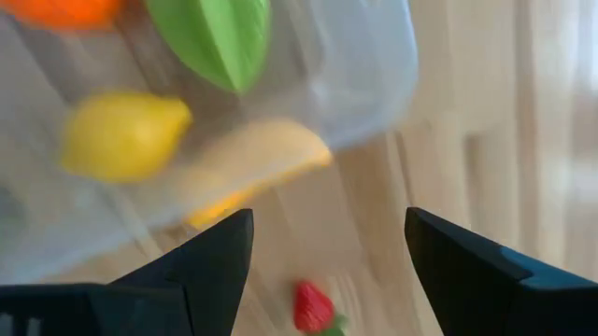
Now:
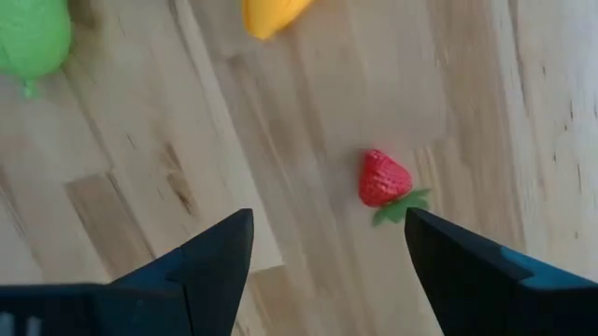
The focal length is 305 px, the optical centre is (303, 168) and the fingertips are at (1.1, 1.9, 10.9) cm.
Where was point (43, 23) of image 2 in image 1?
out of view
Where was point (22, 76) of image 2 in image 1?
out of view
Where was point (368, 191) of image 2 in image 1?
[302, 322]
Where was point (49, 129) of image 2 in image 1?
out of view
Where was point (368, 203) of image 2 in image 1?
[302, 331]
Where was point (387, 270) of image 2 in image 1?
out of view
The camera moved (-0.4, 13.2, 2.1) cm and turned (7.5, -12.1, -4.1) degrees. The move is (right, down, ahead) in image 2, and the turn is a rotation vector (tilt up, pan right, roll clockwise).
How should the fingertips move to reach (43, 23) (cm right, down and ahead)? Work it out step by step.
Same point in image 1: out of view, so can't triangulate
Estimated depth ~ 16.1 cm
Right of the camera ~ -14.0 cm
Down from the camera ~ -7.7 cm
Offset = (right, down, depth) - fingertips = (-14.0, -7.7, 16.1) - (1.1, 1.9, 10.9) = (-15.1, -9.6, 5.2) cm
Would closing now pinch that exact spot? no
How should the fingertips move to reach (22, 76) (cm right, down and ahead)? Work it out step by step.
Same point in image 1: out of view, so can't triangulate
Estimated depth ~ 16.9 cm
Right of the camera ~ -15.8 cm
Down from the camera ~ -5.2 cm
Offset = (right, down, depth) - fingertips = (-15.8, -5.2, 16.9) - (1.1, 1.9, 10.9) = (-16.9, -7.1, 6.0) cm
Would closing now pinch that exact spot? no
